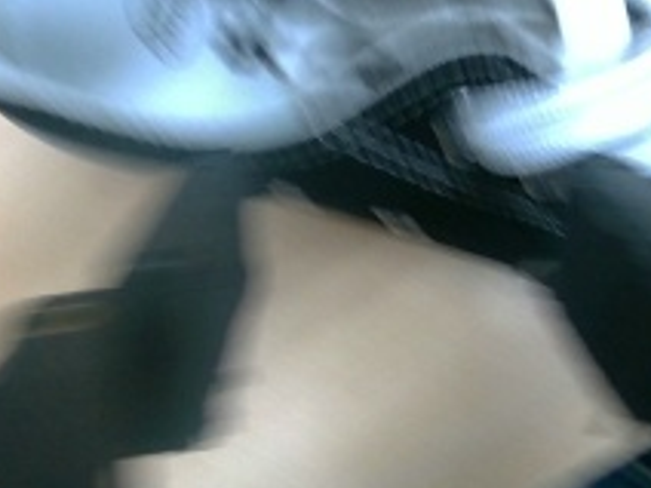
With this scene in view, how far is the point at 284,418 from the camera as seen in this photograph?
174 millimetres

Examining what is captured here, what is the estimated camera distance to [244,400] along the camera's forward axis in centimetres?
17.4

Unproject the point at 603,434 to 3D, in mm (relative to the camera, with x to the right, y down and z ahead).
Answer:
(73, 50, 172)

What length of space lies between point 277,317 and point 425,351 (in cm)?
3.8

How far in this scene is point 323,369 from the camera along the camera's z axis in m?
0.172

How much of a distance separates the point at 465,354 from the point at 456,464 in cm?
3.0

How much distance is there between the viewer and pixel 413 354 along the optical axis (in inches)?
6.72

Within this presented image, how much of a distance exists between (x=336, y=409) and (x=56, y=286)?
3.02 inches

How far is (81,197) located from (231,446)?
7.4 centimetres

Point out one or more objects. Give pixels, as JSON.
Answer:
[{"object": "sneaker", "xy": [480, 47]}]

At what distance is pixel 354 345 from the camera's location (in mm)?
171

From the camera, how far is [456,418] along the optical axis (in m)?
0.173

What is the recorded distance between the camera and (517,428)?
17.2 centimetres

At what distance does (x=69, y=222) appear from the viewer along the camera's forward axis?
16.9cm

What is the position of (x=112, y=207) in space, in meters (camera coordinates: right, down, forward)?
(-0.053, -0.009, 0.168)
